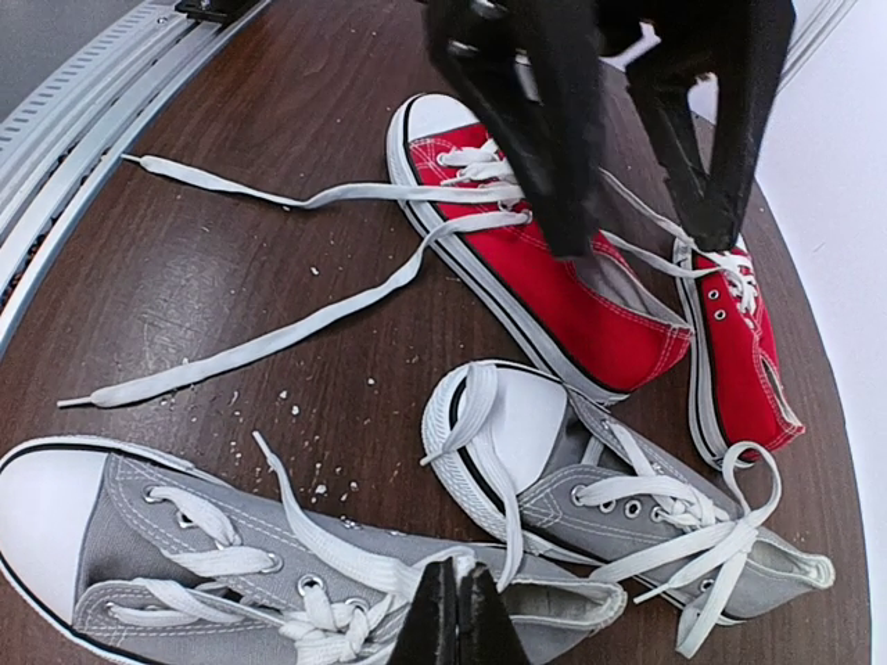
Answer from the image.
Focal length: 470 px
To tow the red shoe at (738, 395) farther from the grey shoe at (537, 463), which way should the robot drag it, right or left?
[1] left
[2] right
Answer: [2] right
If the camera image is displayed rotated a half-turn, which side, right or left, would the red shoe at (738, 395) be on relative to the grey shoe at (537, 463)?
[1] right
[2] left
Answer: [2] left
